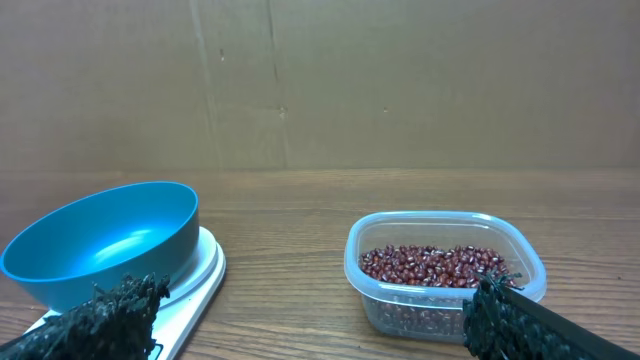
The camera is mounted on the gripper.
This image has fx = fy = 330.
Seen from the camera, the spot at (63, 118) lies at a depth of 0.694 metres.
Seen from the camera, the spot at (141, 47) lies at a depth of 0.603 metres.
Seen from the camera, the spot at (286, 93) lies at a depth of 0.595 metres.
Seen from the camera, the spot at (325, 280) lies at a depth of 0.361 metres.
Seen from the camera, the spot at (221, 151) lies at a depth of 0.663 metres.
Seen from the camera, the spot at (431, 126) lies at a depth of 0.576 metres.
